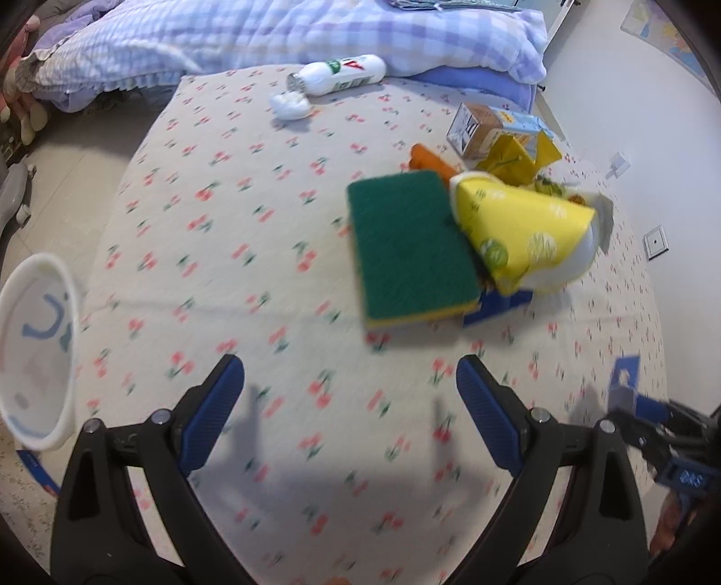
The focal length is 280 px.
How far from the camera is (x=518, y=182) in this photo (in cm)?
17.9

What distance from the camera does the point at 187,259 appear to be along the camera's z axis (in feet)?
0.50

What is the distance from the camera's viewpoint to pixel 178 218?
0.16 meters

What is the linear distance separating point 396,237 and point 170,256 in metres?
0.14

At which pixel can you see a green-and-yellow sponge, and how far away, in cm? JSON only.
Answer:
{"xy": [410, 243], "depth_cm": 14.0}

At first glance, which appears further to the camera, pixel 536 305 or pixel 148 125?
pixel 148 125

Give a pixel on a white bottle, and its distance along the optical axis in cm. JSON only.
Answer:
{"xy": [342, 74], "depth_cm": 21.9}

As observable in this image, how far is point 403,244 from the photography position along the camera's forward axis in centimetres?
14.0

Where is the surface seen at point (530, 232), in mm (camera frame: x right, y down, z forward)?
(83, -23, 106)

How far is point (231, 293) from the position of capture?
0.15 metres

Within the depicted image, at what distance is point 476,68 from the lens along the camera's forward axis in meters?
0.25

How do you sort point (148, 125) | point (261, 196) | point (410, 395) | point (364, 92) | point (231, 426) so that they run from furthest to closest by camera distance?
1. point (148, 125)
2. point (364, 92)
3. point (261, 196)
4. point (410, 395)
5. point (231, 426)

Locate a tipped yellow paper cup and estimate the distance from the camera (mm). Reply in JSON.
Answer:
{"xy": [522, 229], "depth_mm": 108}

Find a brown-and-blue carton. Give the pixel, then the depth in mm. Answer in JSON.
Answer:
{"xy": [490, 128], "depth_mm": 196}

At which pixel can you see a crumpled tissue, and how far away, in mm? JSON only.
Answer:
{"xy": [290, 105], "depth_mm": 200}

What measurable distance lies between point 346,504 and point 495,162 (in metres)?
0.27

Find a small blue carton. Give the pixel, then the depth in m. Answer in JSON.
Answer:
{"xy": [500, 306], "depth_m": 0.169}

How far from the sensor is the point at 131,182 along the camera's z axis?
17.7cm

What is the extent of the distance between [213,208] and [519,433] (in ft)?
0.67

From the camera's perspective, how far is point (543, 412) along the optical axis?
0.07 metres

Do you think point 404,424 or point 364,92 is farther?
point 364,92

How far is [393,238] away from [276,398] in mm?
104

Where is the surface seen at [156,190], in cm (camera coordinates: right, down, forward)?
(-15.6, -7.5, 17.5)
